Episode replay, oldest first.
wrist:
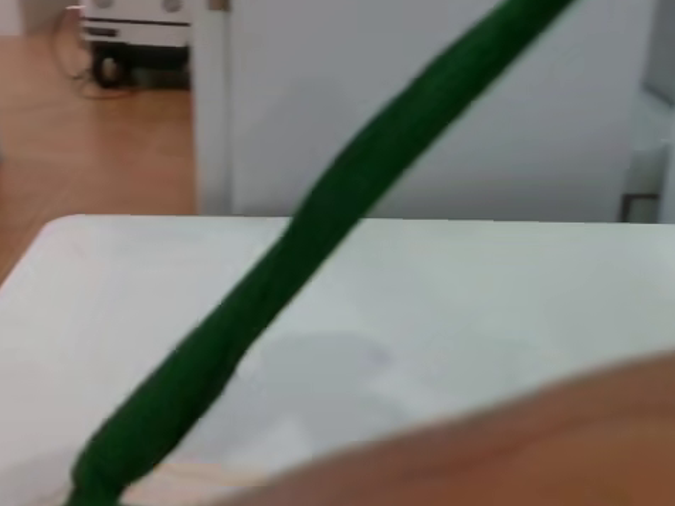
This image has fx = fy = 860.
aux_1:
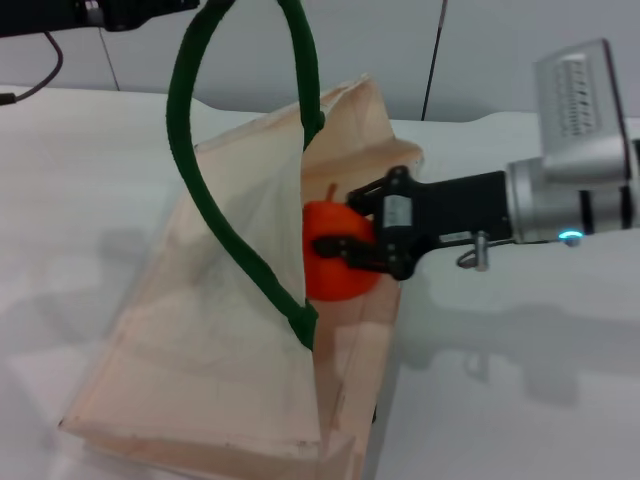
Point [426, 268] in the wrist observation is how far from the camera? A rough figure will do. approx. 25 inches
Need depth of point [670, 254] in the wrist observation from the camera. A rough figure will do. approx. 26 inches
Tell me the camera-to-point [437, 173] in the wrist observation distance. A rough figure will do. approx. 29 inches
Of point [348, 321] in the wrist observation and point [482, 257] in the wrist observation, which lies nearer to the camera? point [348, 321] in the wrist observation
